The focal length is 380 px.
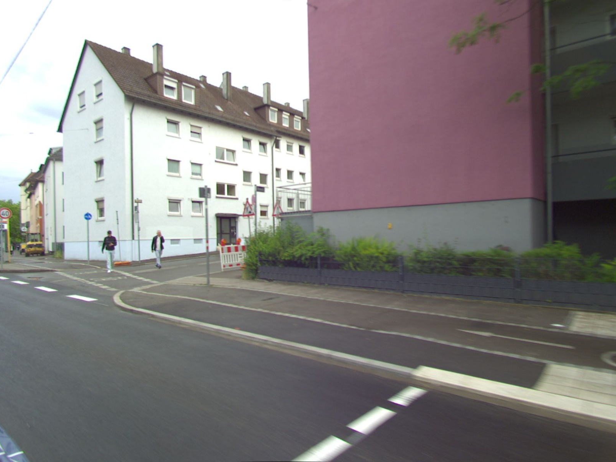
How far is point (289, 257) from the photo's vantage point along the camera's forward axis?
11.8 metres

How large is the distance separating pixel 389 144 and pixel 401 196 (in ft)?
4.77

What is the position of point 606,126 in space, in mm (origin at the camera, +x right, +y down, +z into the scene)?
(7735, -2631, 10383)

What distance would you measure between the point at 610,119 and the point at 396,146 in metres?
5.41

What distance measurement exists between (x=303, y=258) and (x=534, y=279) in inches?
230

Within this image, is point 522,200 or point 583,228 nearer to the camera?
point 522,200

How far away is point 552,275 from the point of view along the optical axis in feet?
26.4

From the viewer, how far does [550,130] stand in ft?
32.2

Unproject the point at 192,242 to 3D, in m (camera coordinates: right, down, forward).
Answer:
(-8.12, 0.80, 26.67)

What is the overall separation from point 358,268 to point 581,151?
673cm

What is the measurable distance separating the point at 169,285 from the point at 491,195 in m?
9.40

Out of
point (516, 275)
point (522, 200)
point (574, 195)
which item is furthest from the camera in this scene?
point (574, 195)

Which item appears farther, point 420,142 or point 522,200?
point 420,142

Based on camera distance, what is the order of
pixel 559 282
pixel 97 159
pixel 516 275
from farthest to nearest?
pixel 97 159 > pixel 516 275 > pixel 559 282

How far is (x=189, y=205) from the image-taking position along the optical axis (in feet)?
87.1

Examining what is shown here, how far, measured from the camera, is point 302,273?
1150 cm

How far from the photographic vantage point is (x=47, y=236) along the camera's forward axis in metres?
44.2

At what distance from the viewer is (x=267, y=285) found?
10.7m

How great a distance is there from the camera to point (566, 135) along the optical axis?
35.7ft

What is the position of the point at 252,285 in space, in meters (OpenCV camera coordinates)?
(-1.56, 1.49, 10.68)

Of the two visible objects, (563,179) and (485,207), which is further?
(563,179)

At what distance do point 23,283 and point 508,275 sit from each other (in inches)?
607

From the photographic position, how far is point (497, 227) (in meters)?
9.09
